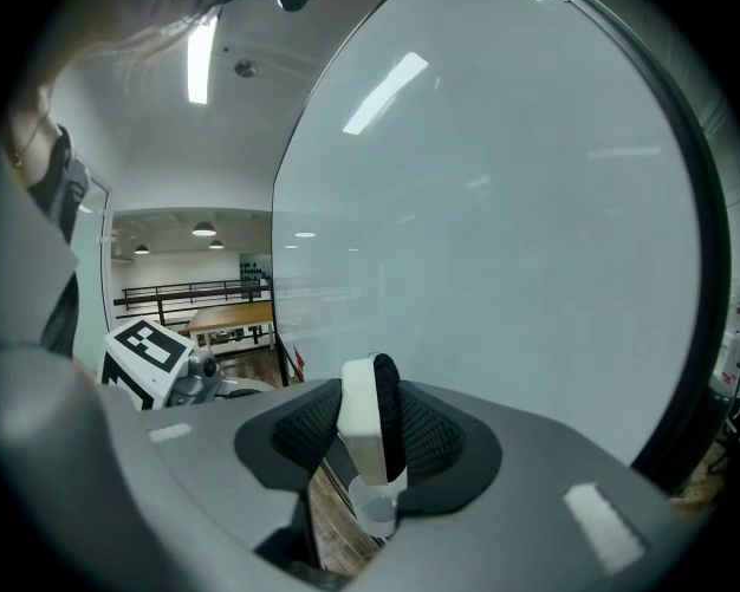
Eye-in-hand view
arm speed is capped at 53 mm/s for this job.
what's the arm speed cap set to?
53 mm/s

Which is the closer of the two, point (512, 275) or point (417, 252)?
Point (512, 275)

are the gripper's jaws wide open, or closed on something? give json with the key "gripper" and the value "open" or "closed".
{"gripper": "closed"}

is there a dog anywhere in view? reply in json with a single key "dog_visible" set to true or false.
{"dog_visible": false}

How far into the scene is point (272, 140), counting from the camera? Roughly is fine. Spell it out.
One thousand seven hundred eighteen millimetres

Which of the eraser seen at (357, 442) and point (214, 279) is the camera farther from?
Point (214, 279)

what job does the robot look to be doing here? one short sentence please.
it looks like it's wiping a whiteboard with an eraser.

